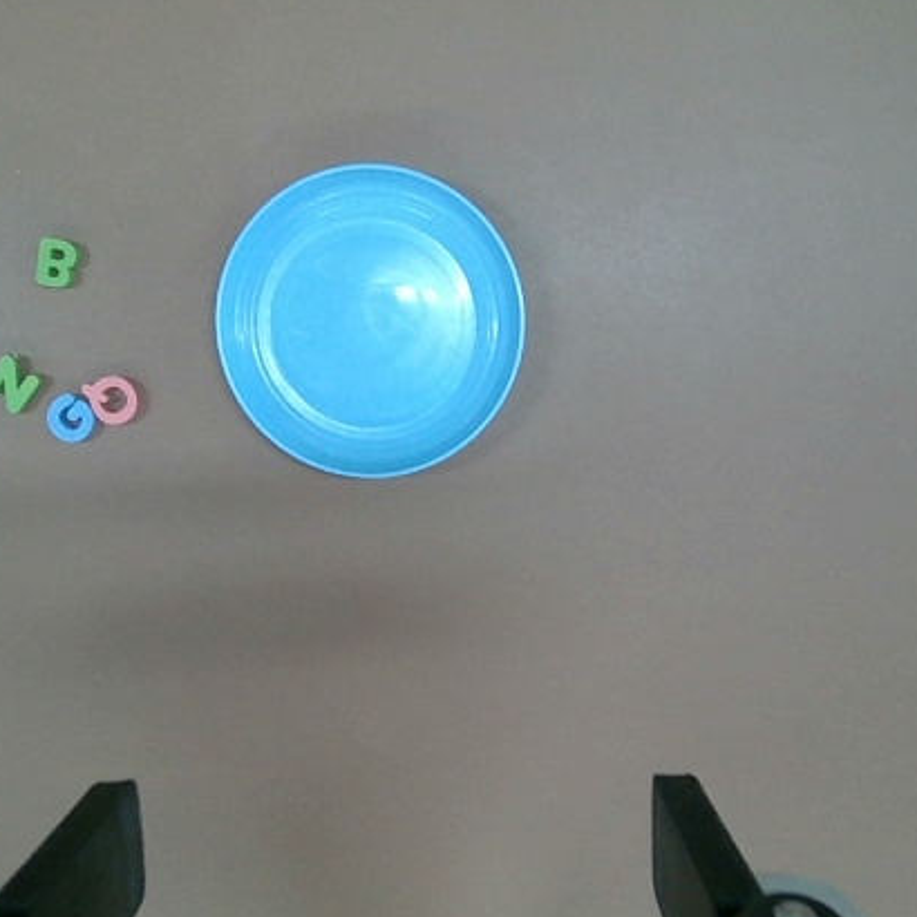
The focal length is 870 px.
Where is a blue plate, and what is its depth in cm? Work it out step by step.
Position in the image: (372, 320)
Endpoints: (371, 164), (371, 477)
Size in pixels = 477 - 164 = 313 px
Actual size ~ 19.8 cm
Distance = focal length * actual size / size in pixels = 870 * 19.8 / 313 = 55.0 cm
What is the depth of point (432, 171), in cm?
56.0
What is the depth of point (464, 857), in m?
0.629
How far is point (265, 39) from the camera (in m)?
0.550
